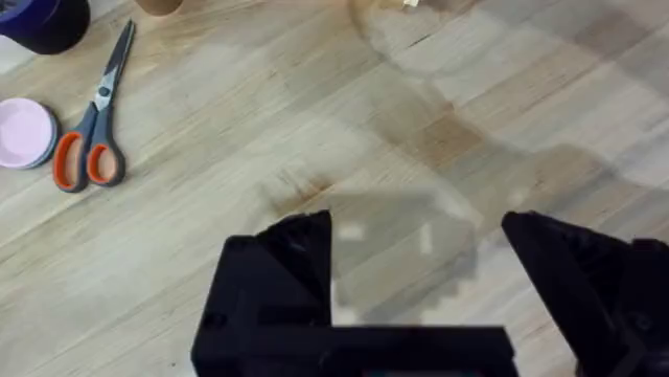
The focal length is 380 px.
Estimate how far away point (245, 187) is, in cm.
43.0
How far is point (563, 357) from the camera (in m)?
0.403
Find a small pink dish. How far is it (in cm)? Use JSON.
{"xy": [22, 133], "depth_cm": 43.1}
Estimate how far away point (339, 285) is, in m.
0.416
